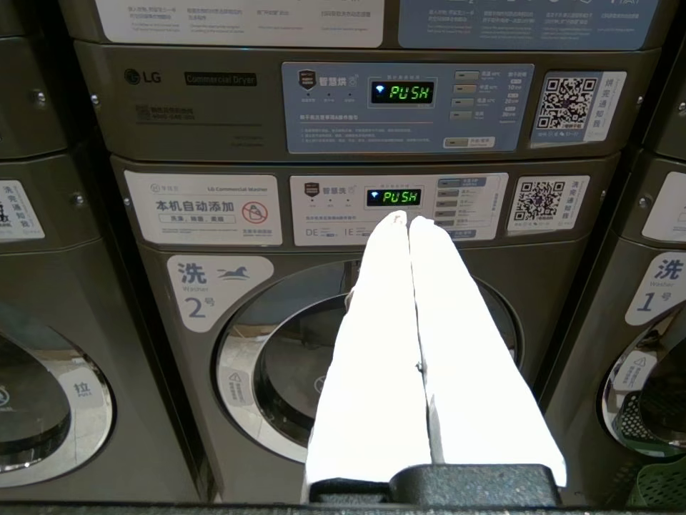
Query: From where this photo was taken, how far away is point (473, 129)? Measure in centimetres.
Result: 55.4
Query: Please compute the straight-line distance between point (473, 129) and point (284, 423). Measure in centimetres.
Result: 63.2
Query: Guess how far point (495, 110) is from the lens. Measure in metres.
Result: 0.543
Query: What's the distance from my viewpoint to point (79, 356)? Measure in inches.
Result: 30.6
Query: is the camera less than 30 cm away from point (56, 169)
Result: no
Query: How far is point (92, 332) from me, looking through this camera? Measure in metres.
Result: 0.752
